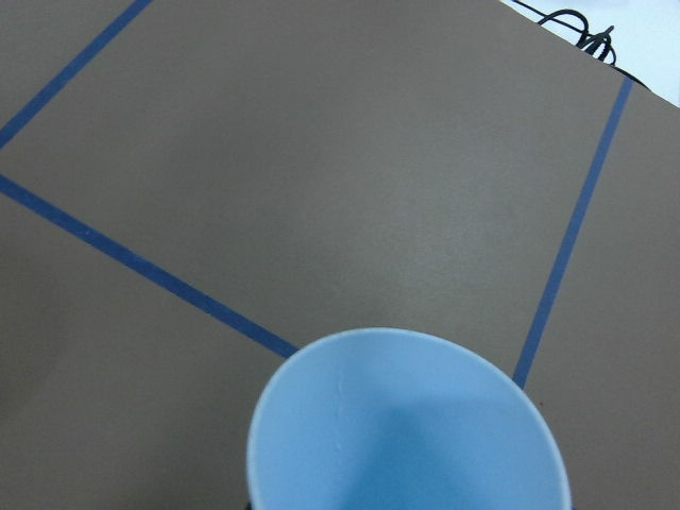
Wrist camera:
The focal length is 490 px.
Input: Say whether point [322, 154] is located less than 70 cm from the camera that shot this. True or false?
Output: True
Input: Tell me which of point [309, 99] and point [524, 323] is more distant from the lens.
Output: point [309, 99]
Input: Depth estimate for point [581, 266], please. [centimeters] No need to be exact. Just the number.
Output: 40
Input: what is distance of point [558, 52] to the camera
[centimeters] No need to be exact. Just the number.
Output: 53
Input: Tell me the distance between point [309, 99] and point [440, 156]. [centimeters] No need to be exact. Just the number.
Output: 13
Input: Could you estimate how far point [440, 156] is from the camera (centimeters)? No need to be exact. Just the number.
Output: 44
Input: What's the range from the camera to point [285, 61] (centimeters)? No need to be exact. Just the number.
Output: 46
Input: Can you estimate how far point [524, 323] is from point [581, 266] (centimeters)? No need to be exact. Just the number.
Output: 8
